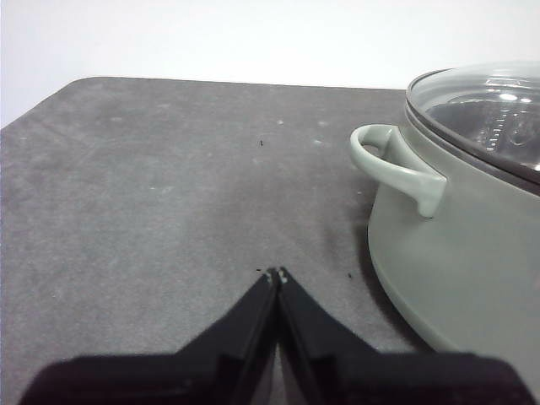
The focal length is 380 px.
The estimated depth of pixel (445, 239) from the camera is 20 centimetres.
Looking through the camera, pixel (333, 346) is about 8 centimetres away.
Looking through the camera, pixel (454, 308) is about 21 centimetres away.
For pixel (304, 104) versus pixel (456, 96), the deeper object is pixel (304, 104).
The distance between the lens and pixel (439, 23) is 69 centimetres.
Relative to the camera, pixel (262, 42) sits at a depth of 70 centimetres.
